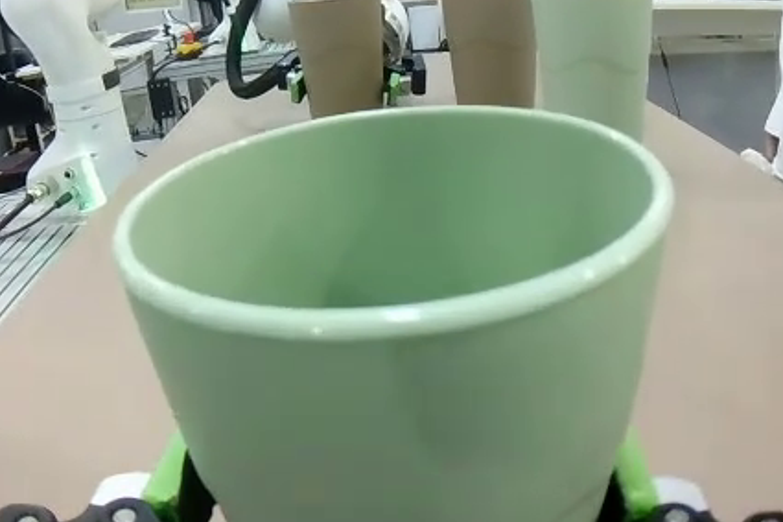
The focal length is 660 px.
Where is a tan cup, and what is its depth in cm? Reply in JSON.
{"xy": [336, 23], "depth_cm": 57.5}
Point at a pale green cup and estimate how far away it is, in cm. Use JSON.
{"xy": [594, 30], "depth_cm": 40.2}
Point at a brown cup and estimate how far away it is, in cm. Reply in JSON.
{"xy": [487, 11], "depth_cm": 52.4}
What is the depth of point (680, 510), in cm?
8.3
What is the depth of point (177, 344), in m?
0.070
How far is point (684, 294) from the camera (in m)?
0.349
